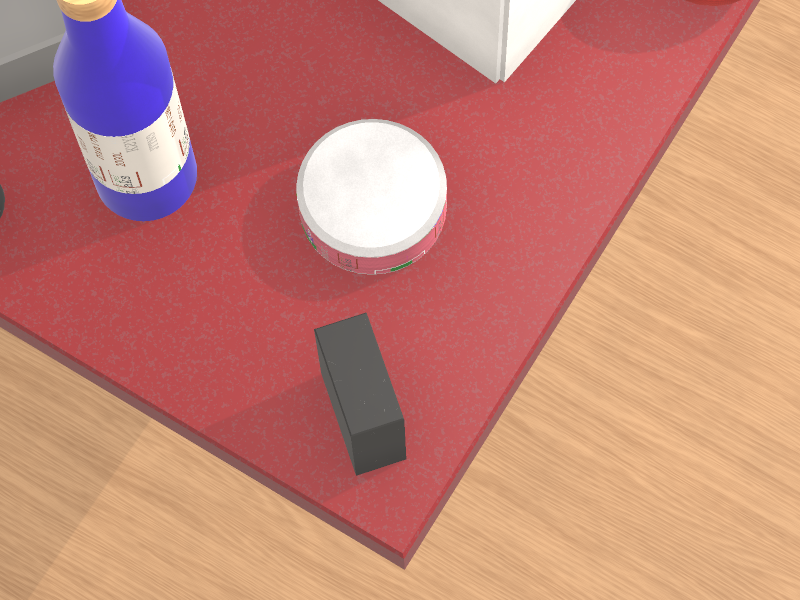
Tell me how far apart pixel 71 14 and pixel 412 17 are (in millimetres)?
287

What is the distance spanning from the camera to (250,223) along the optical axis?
118.9 centimetres

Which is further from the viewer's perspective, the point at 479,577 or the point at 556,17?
the point at 479,577

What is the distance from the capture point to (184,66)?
122.5cm

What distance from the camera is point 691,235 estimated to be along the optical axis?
192.0cm

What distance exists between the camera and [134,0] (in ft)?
4.07

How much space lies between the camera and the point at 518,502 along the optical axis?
1.83 meters

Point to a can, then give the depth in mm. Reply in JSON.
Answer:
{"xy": [372, 196], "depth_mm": 1155}

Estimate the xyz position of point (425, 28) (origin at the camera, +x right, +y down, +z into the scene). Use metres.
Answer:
(0.015, -0.161, 1.223)

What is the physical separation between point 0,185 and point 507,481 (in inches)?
30.48

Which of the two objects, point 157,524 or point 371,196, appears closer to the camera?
point 371,196

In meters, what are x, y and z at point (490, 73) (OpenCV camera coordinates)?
(0.053, -0.133, 1.211)

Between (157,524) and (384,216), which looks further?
(157,524)

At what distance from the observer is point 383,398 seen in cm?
107.1

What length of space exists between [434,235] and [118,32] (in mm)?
238

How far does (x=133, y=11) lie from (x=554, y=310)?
0.31 metres

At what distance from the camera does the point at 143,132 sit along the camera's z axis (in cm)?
108.6

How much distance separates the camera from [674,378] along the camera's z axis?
187.1cm
